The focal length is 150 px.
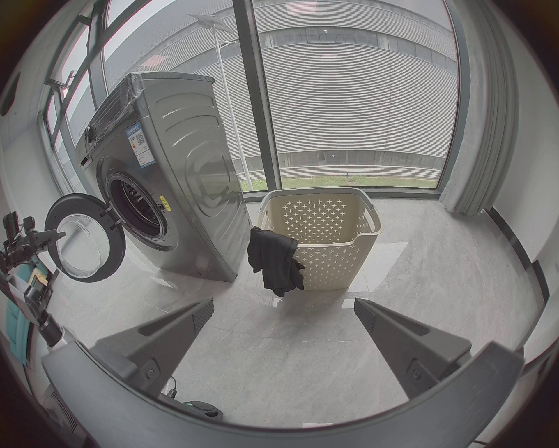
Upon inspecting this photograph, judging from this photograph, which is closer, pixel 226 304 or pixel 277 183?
pixel 226 304

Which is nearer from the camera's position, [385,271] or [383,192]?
[385,271]

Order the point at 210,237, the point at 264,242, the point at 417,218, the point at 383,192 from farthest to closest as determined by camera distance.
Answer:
1. the point at 383,192
2. the point at 417,218
3. the point at 210,237
4. the point at 264,242

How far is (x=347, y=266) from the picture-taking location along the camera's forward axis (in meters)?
0.46

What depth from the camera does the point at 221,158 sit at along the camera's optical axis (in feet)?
1.85

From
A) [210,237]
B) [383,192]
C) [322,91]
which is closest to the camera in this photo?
[210,237]

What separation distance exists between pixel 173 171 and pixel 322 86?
911mm

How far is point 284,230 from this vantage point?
69.8cm

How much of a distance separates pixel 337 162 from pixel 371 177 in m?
0.31

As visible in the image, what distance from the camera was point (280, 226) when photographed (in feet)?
2.22

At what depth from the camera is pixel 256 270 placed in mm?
469

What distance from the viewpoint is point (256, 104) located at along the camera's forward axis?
2.298 ft

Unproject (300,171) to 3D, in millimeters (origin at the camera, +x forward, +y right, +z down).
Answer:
(1063, 146, -376)

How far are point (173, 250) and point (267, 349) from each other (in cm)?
55.1

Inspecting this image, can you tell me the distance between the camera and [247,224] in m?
0.84

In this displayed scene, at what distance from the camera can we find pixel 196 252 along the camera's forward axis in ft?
1.75

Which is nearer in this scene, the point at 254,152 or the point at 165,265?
the point at 165,265

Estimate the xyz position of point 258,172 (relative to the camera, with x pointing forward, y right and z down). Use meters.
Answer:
(1.068, -0.160, -0.373)

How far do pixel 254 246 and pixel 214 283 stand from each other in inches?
17.58

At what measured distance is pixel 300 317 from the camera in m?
0.53

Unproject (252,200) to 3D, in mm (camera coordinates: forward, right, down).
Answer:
(1193, -221, -182)

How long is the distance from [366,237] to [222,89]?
3.605 feet

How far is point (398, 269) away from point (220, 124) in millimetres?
1043
